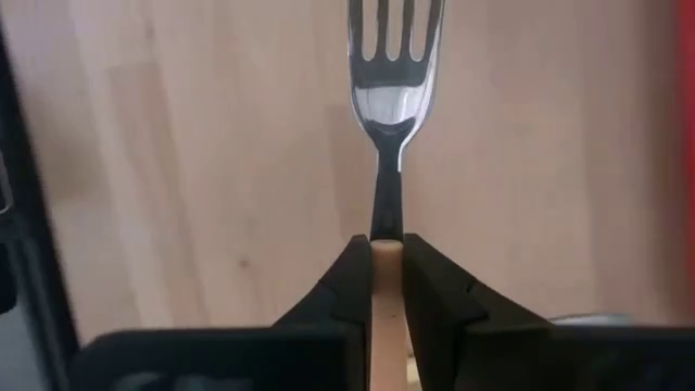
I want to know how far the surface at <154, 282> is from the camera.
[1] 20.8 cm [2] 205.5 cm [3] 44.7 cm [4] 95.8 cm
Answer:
1
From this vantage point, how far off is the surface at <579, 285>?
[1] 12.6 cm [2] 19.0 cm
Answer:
2
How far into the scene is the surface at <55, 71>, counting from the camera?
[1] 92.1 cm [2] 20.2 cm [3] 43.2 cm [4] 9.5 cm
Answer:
2
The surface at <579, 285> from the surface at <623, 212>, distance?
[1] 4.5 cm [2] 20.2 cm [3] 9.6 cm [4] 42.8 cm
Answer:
1
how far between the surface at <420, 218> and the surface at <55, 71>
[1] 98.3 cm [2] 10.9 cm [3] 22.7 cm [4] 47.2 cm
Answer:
3
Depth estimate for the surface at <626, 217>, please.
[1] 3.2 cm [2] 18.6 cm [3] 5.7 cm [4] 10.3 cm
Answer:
2
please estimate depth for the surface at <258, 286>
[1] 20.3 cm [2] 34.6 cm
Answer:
1
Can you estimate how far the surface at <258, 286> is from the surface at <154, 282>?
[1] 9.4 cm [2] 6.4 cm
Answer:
2
